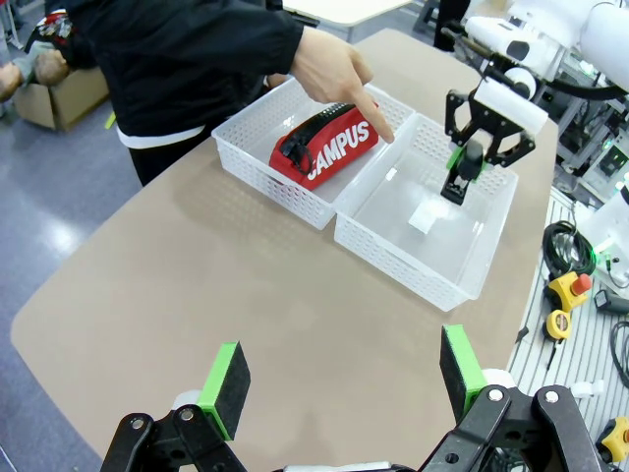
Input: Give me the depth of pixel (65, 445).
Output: ~938 millimetres
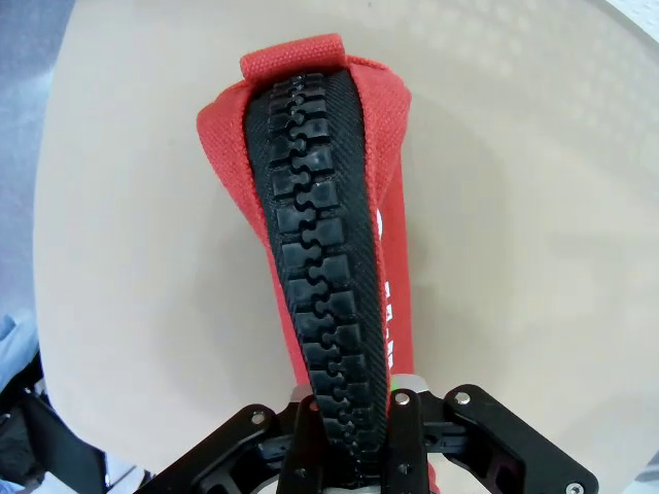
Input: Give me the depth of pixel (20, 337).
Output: ~1008 millimetres
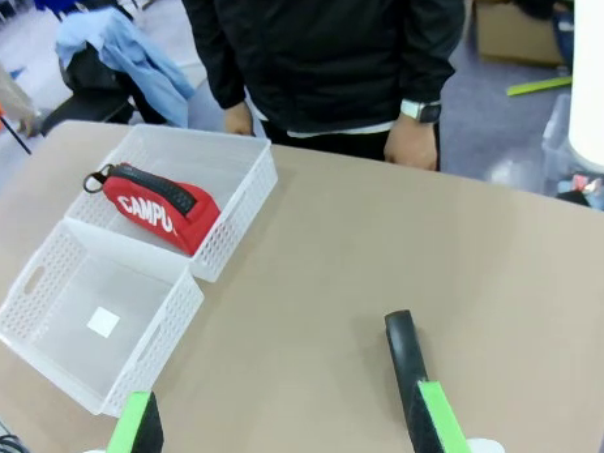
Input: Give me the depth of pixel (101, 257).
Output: ~717 millimetres
